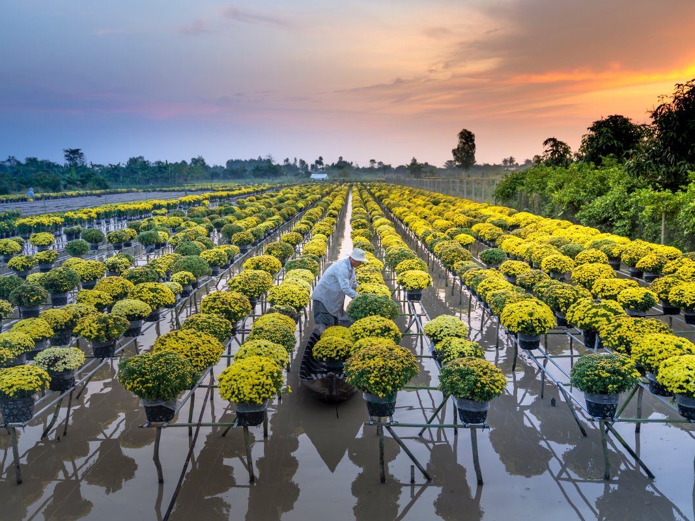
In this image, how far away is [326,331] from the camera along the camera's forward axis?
8.73 metres

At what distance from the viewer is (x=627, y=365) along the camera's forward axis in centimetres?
684

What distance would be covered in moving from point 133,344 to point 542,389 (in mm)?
9125

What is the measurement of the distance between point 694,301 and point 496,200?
29552 millimetres

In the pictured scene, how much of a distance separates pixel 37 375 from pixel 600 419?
24.6 feet

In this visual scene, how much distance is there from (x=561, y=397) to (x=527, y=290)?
3.73 meters

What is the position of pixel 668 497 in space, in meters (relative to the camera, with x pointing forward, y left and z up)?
(6.34, -4.00, -2.95)

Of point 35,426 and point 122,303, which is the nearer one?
point 35,426

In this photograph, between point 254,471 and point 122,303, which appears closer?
point 254,471

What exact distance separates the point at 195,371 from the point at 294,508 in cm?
234

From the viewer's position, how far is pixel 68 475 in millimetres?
6909

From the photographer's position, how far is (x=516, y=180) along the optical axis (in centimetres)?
3632

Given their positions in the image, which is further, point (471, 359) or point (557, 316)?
point (557, 316)

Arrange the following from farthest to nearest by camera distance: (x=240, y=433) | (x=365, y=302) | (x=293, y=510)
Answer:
(x=365, y=302) > (x=240, y=433) > (x=293, y=510)

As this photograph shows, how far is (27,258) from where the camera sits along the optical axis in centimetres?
1615

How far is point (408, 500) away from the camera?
250 inches

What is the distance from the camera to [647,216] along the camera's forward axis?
18.2m

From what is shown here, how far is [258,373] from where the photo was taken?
668 cm

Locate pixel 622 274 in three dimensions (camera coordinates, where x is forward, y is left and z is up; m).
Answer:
(17.37, -9.39, -0.48)

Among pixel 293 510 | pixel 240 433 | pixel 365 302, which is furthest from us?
pixel 365 302

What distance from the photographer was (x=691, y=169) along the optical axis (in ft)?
68.6

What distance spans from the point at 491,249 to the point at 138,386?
12.6m

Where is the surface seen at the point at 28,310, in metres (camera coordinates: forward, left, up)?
(11.68, 7.34, -1.15)
